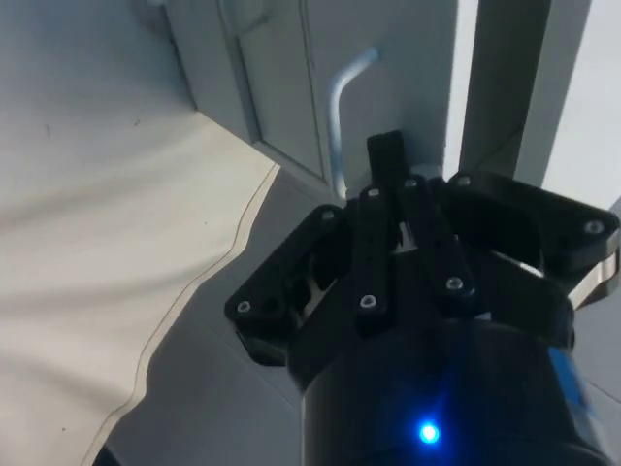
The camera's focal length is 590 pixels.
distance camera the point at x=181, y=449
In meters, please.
1.40
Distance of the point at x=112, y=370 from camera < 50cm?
no
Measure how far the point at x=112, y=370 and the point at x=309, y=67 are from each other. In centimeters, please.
44
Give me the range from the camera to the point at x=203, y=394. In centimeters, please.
141
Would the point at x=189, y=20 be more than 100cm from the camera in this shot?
no
